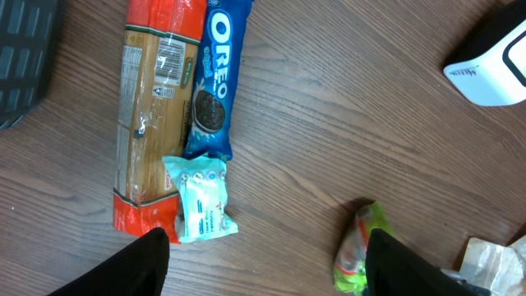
Is the teal packet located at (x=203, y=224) sitting left or right of the fingertips?
[A] right
[B] left
[B] left
Is the blue Oreo pack located at (x=212, y=48) sitting left or right of the fingertips?
[A] left
[B] right
[A] left
Is the orange cracker pack located at (x=165, y=21) sitting left or right of the fingertips?
[A] left
[B] right
[A] left
Is the white barcode scanner sitting left or right of the fingertips?
[A] left
[B] right
[B] right
